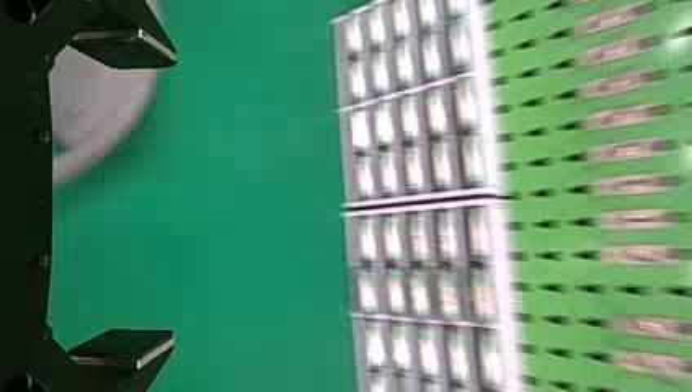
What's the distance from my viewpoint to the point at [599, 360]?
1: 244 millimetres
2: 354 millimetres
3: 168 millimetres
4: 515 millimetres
4

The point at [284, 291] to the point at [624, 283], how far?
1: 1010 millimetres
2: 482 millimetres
2

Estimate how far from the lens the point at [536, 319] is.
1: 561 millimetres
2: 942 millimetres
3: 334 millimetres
1

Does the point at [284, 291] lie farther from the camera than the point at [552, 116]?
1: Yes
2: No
2

